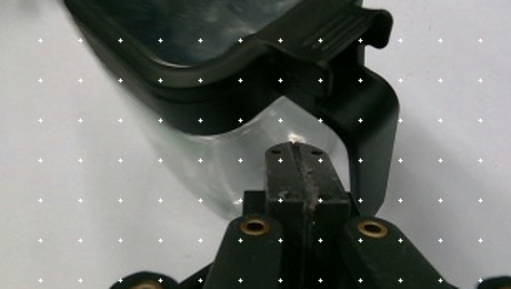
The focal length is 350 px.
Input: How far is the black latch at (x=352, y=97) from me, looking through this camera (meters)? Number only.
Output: 0.088
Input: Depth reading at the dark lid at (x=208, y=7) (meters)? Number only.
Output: 0.091
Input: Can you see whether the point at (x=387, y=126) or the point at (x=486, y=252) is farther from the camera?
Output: point at (x=486, y=252)
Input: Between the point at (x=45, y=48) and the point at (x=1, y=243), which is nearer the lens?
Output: point at (x=1, y=243)
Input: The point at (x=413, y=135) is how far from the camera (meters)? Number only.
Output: 0.164
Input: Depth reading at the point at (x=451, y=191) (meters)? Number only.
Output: 0.147
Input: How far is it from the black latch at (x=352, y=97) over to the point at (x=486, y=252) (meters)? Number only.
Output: 0.095
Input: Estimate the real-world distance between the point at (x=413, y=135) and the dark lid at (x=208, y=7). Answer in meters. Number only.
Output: 0.118
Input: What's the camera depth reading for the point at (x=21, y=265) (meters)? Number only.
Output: 0.149
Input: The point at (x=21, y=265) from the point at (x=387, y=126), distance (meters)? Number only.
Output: 0.157
